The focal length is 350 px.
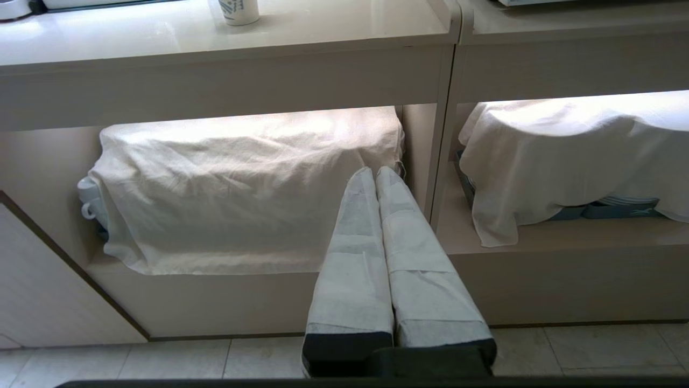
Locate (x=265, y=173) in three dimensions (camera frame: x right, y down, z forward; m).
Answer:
(-0.183, -0.057, 0.784)

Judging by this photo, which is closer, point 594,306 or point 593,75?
point 593,75

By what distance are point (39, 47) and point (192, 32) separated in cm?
23.5

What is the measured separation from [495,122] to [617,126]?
23.9 cm

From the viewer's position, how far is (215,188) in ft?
2.616

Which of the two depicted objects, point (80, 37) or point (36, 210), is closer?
point (80, 37)

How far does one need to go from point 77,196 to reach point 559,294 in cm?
124.6

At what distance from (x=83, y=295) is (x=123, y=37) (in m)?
0.692

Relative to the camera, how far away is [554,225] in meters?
0.844

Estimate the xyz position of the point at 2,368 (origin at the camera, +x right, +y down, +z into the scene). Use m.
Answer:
(-1.080, 0.534, 1.091)

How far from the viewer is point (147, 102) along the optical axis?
52.7 cm

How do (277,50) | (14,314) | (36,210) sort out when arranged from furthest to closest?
(14,314), (36,210), (277,50)

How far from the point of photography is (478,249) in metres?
0.817

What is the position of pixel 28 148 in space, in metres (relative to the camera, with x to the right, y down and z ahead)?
(-0.646, -0.102, 0.702)

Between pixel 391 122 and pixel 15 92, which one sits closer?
pixel 15 92

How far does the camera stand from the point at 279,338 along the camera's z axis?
1.096m

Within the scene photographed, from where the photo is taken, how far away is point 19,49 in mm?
530

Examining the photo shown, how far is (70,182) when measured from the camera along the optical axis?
80.1 cm

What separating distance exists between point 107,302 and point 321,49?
0.883 metres

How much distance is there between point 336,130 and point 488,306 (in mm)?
650

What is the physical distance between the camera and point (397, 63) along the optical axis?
0.490 m

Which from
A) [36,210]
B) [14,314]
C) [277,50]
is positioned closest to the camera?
[277,50]

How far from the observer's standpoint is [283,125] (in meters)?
0.838
